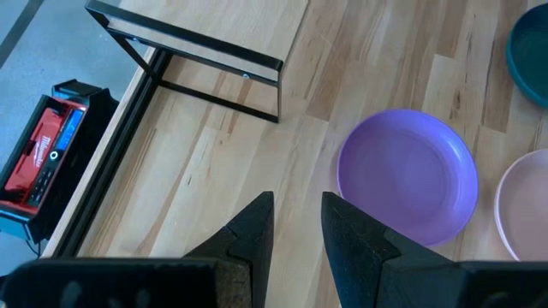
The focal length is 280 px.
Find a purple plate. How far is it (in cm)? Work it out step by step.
Position in the image: (408, 174)
Opposite edges: (350, 134), (473, 210)
Size in pixels = sqrt((473 - 350)**2 + (210 - 134)**2) = 145 px
True size ~ 19.5 cm
Distance from the camera = focal length * true size / size in pixels = 280 * 19.5 / 145 = 37.7 cm
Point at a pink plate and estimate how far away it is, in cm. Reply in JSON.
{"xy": [522, 191], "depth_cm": 40.3}
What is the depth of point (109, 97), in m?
0.990
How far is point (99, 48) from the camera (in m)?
1.411
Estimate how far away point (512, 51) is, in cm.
43.7
